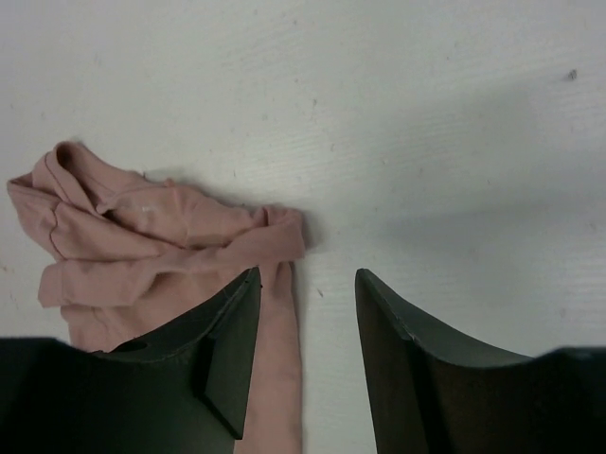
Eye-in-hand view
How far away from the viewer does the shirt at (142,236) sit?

Estimated at 10.4 in.

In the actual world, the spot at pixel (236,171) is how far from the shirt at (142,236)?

Close to 3.6 in.

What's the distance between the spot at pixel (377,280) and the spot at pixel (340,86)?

roughly 4.4 in

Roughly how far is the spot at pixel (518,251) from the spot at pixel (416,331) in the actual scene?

They're about 4.6 in apart.

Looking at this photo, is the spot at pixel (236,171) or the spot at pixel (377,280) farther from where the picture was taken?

The spot at pixel (236,171), by depth.

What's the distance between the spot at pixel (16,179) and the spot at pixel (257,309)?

approx 11.6 in

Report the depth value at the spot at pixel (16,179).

That's 12.2 in.

